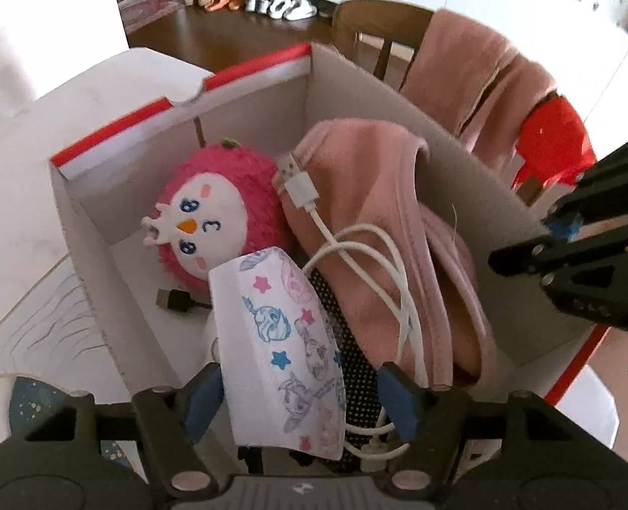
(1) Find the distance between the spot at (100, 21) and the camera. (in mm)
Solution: 918 millimeters
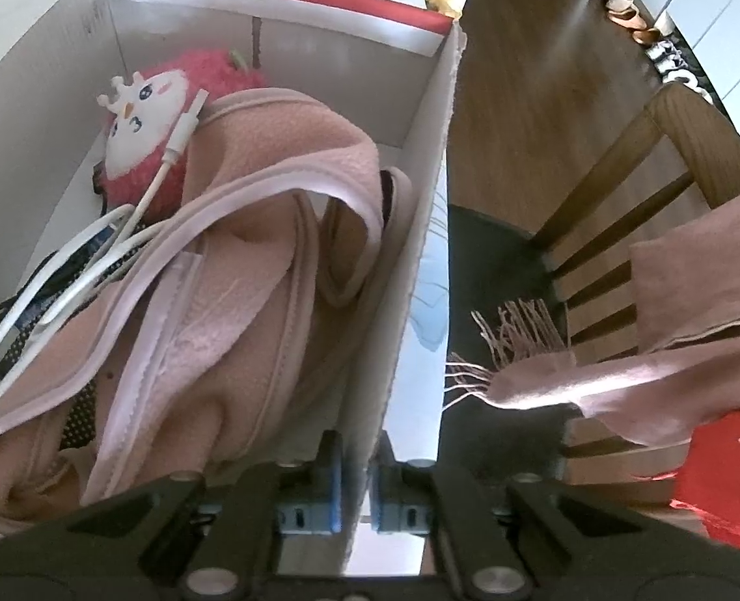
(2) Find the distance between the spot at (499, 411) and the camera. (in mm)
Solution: 580 millimeters
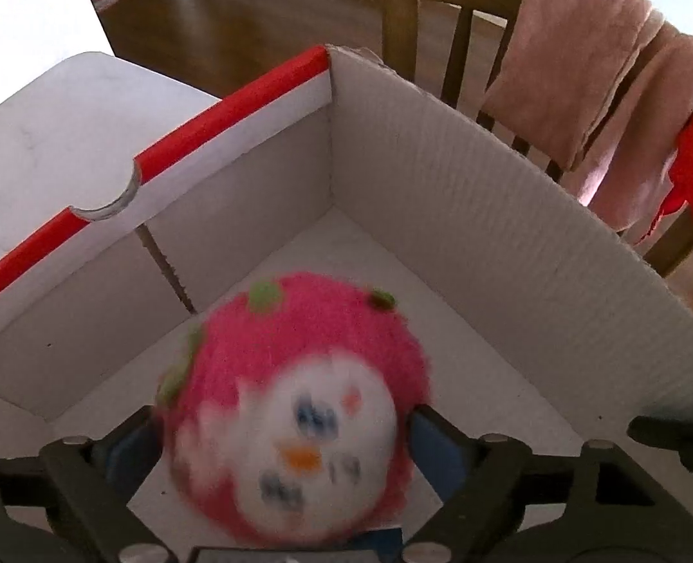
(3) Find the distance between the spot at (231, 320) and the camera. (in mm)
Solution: 137 millimeters
